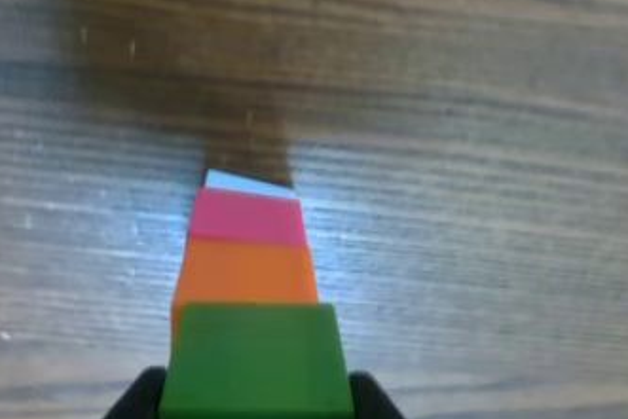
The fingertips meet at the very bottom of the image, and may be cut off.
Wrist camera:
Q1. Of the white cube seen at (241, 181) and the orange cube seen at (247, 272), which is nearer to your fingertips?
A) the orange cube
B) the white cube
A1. A

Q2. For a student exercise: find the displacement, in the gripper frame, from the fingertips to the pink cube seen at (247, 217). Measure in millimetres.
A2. 3 millimetres left / 0 millimetres up / 62 millimetres forward.

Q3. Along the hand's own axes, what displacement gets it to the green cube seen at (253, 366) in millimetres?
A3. 0 millimetres left / 12 millimetres up / 4 millimetres back.

